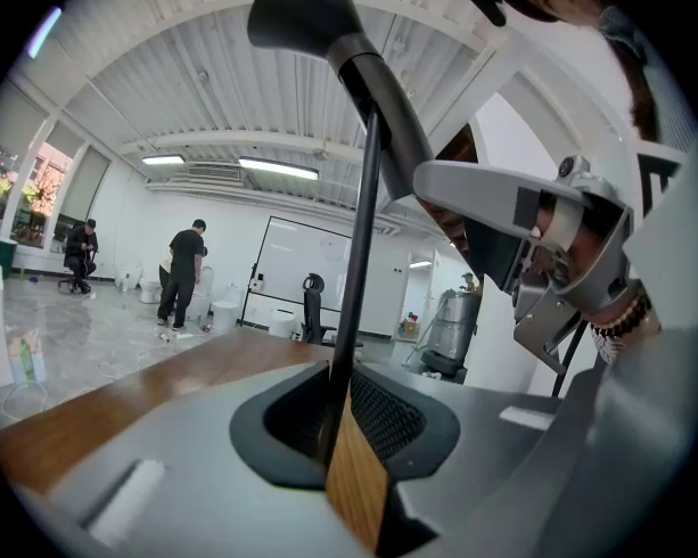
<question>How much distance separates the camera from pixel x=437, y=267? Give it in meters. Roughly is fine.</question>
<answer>3.3 m</answer>
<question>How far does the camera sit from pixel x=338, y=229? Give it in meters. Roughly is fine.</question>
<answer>3.6 m</answer>
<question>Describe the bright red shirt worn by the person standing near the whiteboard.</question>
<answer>The person standing near the whiteboard is wearing a black shirt, not a red one.</answer>
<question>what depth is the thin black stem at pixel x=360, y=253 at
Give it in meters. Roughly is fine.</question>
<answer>0.1 m</answer>
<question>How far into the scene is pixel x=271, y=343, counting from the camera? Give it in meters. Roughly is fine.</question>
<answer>0.7 m</answer>
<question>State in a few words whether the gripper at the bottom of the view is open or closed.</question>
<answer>Closed or nearly closed</answer>
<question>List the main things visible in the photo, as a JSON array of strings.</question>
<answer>["black pole", "wooden surface", "gripper", "whiteboard", "office chair", "people", "windows", "ceiling lights", "white containers", "large grey cylindrical object"]</answer>
